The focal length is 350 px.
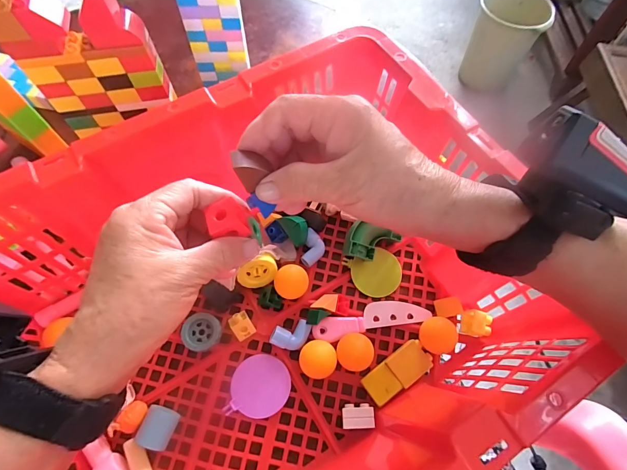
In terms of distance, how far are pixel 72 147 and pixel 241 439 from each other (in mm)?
295

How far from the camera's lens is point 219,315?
37.8 cm

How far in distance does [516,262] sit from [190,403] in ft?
1.053

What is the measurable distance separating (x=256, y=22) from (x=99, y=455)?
64.6 cm

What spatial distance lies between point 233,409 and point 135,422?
8.9 centimetres

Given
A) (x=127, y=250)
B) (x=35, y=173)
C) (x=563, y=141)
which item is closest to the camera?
(x=563, y=141)

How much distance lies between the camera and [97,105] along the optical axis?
0.415 meters

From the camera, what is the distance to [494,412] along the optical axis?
206 millimetres

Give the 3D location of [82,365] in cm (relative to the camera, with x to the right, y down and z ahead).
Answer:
(-11.0, 6.3, 17.0)

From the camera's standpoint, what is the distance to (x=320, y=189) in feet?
0.630

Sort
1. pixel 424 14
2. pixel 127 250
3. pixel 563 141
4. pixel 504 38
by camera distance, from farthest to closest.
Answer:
pixel 424 14 > pixel 504 38 > pixel 127 250 > pixel 563 141

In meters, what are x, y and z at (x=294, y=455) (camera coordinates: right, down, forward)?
(-0.017, 0.208, 0.328)

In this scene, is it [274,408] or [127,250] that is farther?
[274,408]

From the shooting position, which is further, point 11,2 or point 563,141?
point 11,2

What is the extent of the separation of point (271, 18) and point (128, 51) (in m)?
0.337

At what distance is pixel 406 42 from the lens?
134.5 centimetres

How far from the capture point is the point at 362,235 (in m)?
0.401

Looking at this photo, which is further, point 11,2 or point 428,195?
point 11,2

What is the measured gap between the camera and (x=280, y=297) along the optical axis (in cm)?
38.3

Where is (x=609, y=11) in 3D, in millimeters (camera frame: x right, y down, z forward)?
(800, -603, 945)

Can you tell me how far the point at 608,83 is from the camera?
2.842 feet

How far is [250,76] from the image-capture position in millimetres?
323

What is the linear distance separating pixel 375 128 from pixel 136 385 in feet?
1.129
